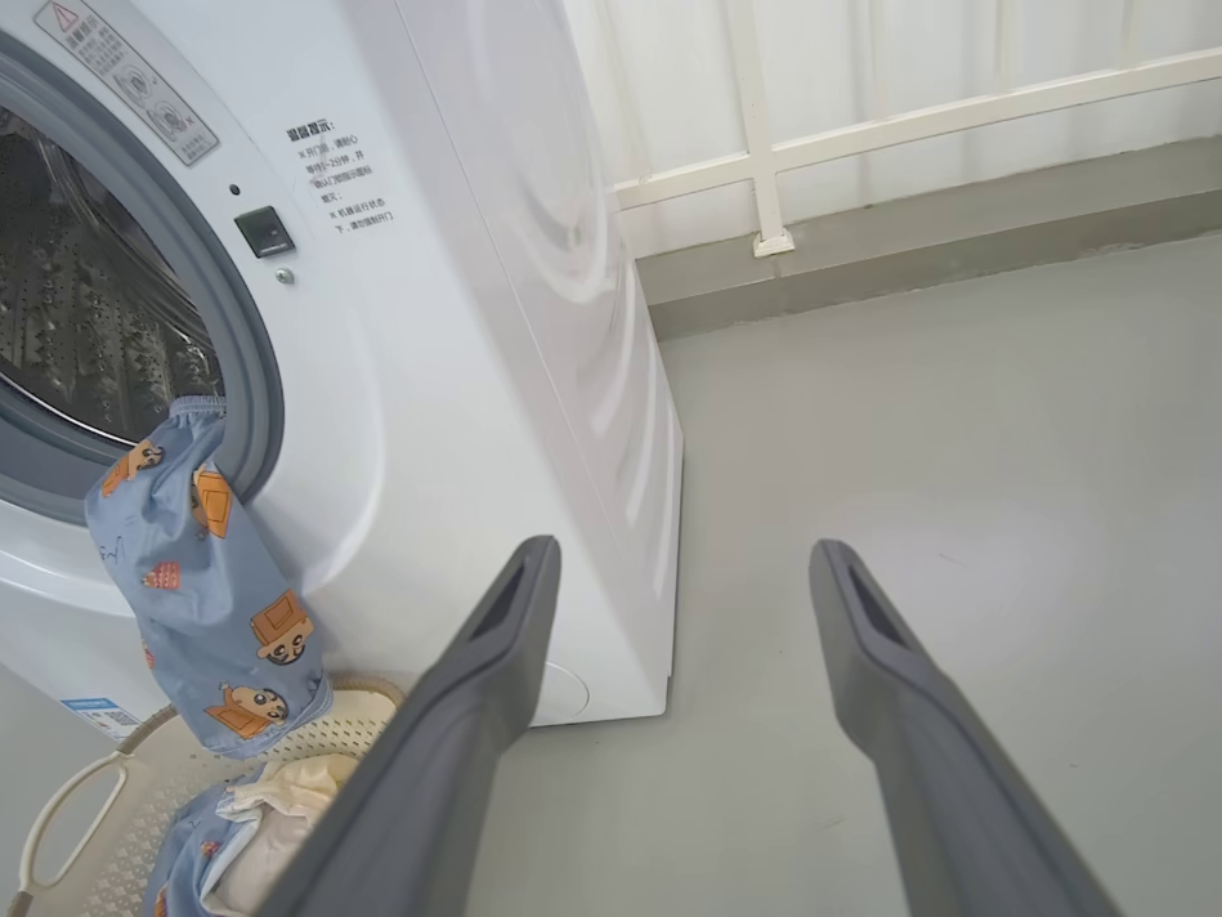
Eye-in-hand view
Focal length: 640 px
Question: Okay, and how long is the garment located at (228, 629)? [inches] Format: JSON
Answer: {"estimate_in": 9}

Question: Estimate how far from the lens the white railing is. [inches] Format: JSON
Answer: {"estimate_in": 41}

